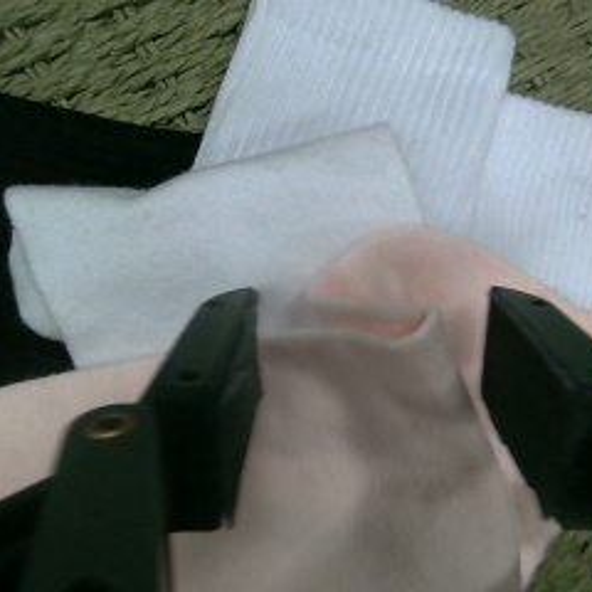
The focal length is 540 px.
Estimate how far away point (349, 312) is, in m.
0.09
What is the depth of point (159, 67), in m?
0.14
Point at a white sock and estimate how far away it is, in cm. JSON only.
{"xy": [127, 255], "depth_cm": 11.2}
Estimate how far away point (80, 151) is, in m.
0.13
